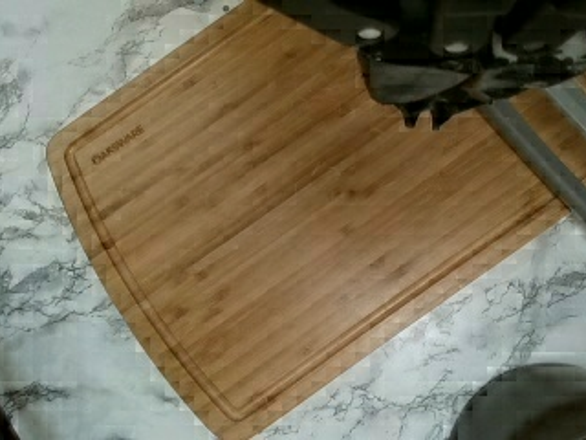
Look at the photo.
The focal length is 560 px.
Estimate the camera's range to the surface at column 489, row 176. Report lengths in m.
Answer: 0.431 m
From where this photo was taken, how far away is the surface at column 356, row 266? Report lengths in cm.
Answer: 43.8 cm
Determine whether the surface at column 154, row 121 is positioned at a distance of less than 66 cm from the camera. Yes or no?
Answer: yes
